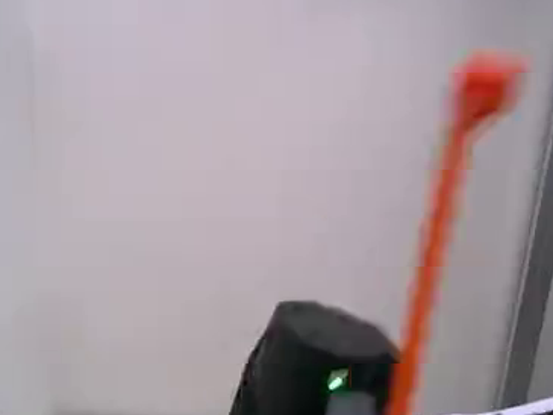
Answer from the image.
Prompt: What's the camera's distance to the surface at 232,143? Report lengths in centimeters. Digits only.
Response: 90.7

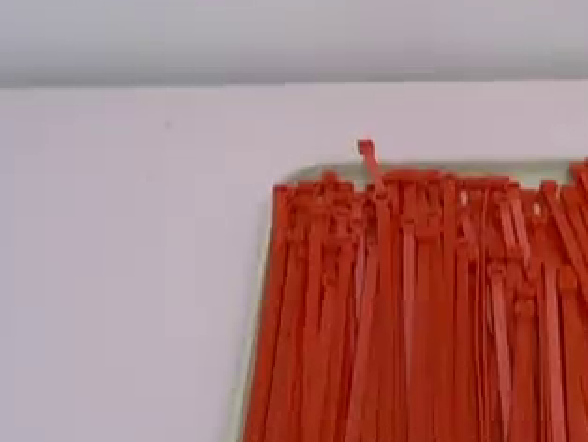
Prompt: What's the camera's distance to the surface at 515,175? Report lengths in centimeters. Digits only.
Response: 42.4

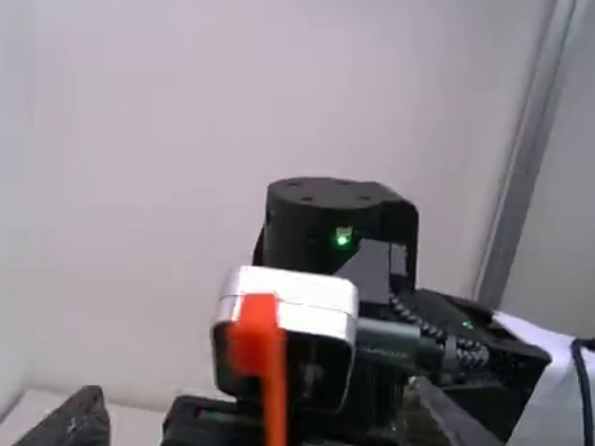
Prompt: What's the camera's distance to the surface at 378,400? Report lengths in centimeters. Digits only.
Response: 19.0

